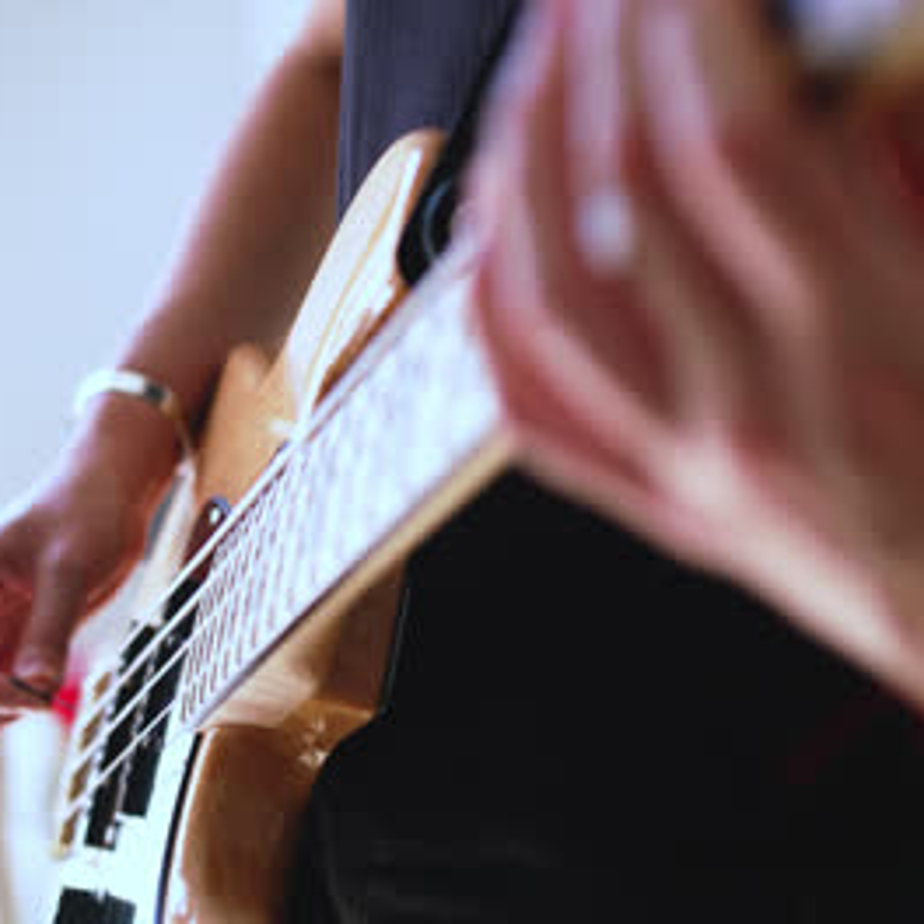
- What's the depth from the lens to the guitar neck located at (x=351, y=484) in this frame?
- 78.4cm
